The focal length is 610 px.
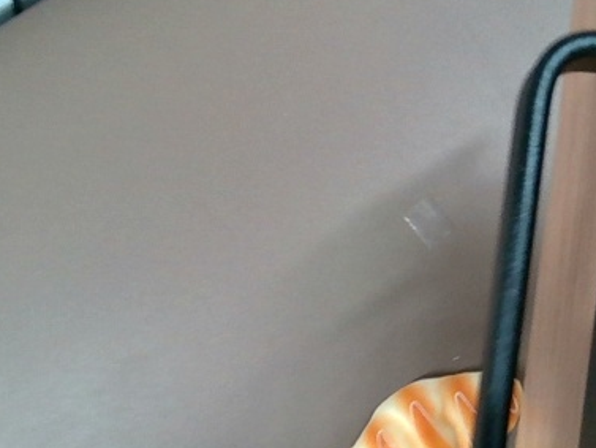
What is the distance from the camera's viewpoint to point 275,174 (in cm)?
43.4

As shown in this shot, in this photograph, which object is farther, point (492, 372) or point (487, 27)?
point (487, 27)

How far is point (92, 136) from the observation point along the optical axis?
0.454 meters

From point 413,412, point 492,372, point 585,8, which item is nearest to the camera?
point 492,372

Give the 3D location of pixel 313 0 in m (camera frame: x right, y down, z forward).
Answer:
(0.012, -0.157, 0.443)

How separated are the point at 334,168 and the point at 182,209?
0.361 ft

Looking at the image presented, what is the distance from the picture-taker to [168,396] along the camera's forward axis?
1.406 feet

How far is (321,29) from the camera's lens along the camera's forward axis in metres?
0.440

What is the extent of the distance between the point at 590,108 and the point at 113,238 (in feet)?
1.094

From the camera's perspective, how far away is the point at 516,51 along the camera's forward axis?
41.8 cm

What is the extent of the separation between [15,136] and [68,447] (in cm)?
22.3

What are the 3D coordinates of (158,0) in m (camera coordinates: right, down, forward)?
(-0.098, -0.158, 0.457)

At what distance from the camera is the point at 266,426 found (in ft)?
1.374

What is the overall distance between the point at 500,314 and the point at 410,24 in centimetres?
33.2

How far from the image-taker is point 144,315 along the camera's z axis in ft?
1.431

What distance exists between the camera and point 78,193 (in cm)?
45.1

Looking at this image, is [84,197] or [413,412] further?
[84,197]

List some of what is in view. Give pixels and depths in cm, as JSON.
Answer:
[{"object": "toy bread loaf", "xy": [413, 440], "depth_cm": 39.3}]
